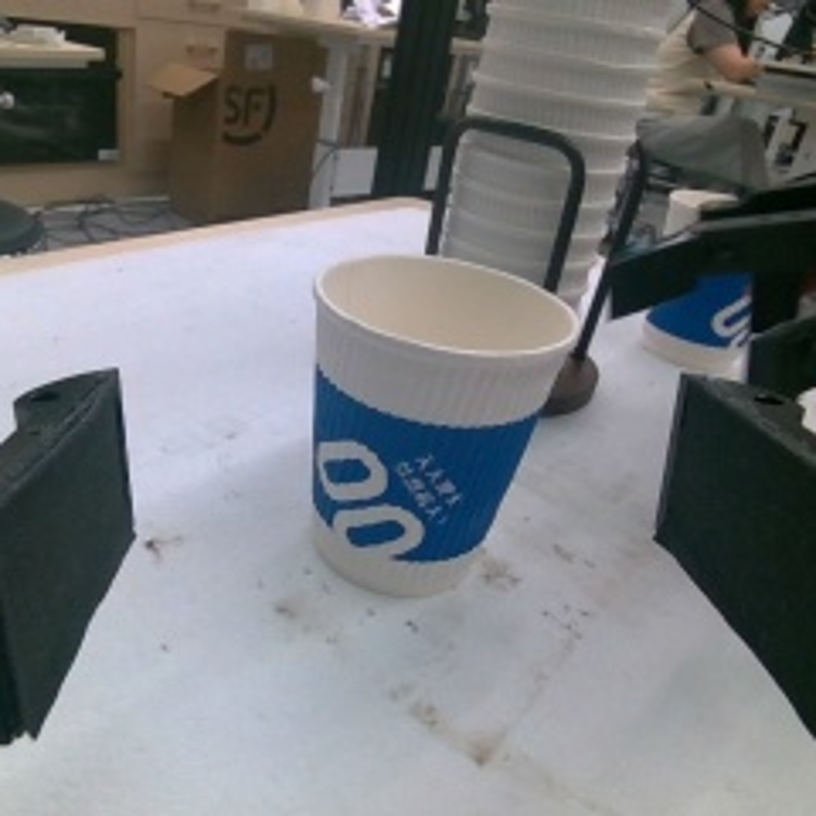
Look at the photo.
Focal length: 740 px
The cup located at (406, 382), length end to end in cm?
Answer: 10.7cm
Judging by the image, how wide do you think the cup located at (406, 382) is in cm?
Answer: 6.3cm
Compute the depth of the cup located at (406, 382) in camera coordinates. (Unit: cm)
Answer: 19.4cm
